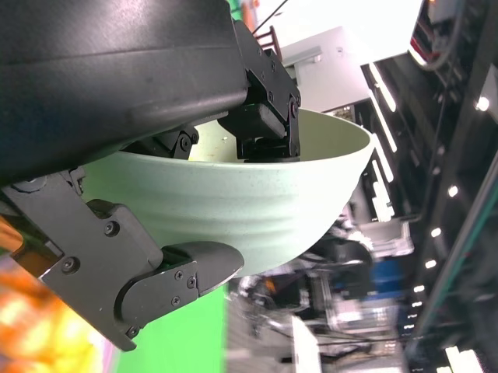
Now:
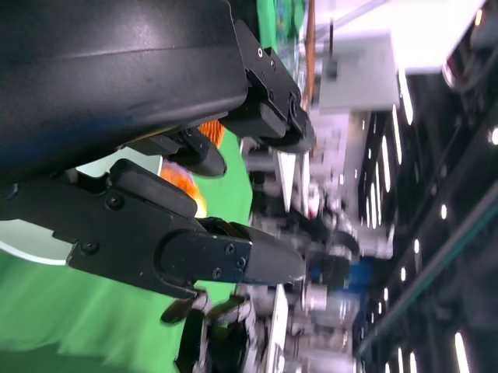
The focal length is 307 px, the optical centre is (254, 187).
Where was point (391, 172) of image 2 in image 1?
[389, 165]
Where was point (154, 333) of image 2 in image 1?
out of view
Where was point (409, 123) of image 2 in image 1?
[393, 111]
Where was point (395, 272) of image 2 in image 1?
[421, 264]
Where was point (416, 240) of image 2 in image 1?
[434, 225]
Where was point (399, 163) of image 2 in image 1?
[394, 153]
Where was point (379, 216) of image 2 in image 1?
[389, 210]
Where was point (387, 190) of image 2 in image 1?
[390, 182]
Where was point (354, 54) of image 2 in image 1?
[309, 54]
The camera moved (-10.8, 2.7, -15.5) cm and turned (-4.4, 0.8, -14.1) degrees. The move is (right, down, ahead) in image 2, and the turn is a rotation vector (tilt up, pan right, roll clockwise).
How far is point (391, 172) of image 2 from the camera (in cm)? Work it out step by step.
Match in image 1: (389, 165)
Lens distortion: small
Without the rotation = (389, 165) rotated by (4.4, -0.8, 14.1) degrees = (389, 175)
Shift in y = 175 - 172 = 3 px, too small to triangulate
Estimated depth ≈ 591.0 cm
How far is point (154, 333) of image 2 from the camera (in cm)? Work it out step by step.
Match in image 1: out of view, so can't triangulate
Estimated depth ≈ 48.6 cm
